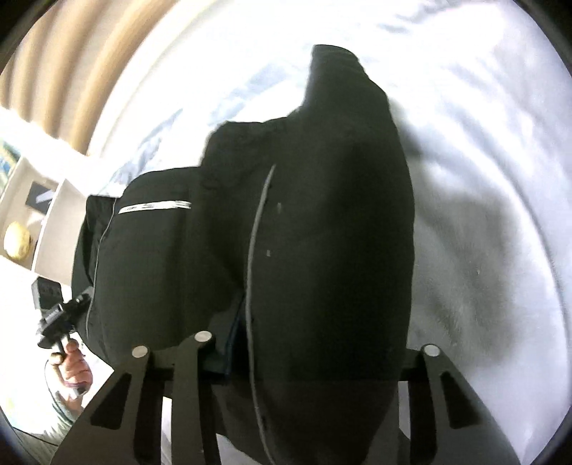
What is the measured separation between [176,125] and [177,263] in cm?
49.8

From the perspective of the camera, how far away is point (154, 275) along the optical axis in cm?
12.8

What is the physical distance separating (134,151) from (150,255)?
721 millimetres

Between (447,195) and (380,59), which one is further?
(380,59)

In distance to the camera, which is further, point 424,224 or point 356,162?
point 424,224

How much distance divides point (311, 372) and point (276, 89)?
13.76 inches

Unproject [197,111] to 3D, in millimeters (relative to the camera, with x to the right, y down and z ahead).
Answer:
(-196, -283, 403)

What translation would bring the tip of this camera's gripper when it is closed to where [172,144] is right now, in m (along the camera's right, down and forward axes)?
(-0.283, -0.268, 0.329)

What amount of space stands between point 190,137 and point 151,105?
287 millimetres

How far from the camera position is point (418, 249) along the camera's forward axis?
0.404 ft

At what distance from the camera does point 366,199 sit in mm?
79

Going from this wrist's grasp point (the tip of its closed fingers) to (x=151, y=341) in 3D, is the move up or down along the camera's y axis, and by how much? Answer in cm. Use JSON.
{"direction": "down", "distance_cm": 2.9}

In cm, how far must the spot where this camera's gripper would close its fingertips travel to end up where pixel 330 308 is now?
6.5

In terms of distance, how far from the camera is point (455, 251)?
10.8 centimetres

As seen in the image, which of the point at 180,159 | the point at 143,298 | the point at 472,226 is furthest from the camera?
the point at 180,159

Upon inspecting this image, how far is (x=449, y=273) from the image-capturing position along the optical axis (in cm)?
10.7

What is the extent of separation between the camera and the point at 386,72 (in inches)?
6.43

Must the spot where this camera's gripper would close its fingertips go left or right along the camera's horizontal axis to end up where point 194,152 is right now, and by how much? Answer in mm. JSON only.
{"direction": "left", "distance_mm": 184}

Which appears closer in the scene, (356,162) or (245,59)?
(356,162)

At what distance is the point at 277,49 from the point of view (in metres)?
0.292

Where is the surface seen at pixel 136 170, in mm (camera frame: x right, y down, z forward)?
(-527, -240, 622)

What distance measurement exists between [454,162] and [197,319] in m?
0.199

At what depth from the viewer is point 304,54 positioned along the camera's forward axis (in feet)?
0.862

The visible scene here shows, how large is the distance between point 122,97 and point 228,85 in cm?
39.7

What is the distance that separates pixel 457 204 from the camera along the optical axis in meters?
0.111

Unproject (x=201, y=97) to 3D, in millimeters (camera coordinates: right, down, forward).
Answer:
(-201, -338, 422)

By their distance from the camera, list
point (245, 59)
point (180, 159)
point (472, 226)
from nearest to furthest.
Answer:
point (472, 226) < point (245, 59) < point (180, 159)
